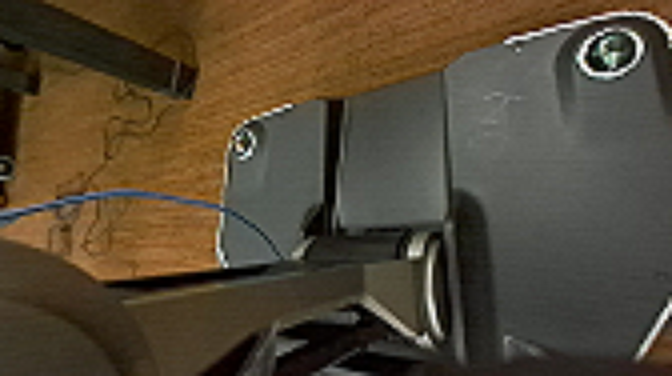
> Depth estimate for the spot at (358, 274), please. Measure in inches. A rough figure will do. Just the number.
12
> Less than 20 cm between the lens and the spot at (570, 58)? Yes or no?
No
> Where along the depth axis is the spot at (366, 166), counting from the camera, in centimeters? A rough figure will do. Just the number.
57
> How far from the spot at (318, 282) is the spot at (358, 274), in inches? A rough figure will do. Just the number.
2
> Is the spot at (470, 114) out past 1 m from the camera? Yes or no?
No
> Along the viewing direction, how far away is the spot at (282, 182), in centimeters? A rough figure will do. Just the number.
61
